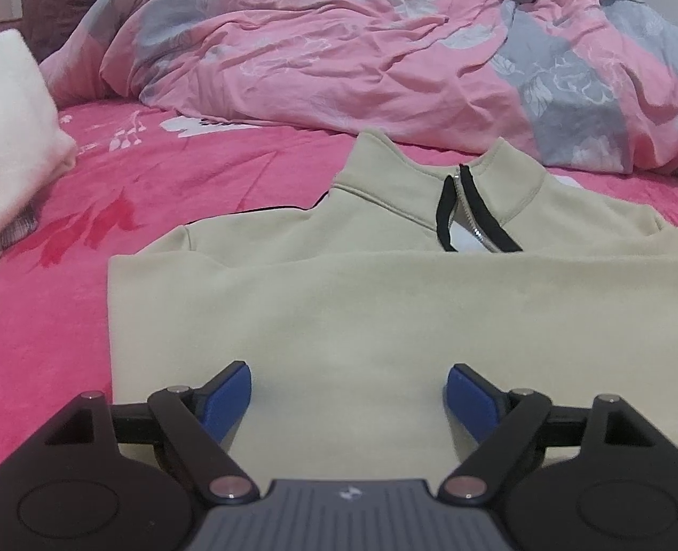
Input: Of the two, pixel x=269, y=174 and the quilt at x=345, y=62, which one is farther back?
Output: The quilt at x=345, y=62
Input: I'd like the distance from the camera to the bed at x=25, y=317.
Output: Roughly 185 mm
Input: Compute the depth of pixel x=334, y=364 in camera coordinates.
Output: Roughly 154 mm
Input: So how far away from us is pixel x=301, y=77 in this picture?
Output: Roughly 466 mm
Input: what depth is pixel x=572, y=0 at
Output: Roughly 469 mm
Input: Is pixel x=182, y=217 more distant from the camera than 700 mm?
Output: Nope
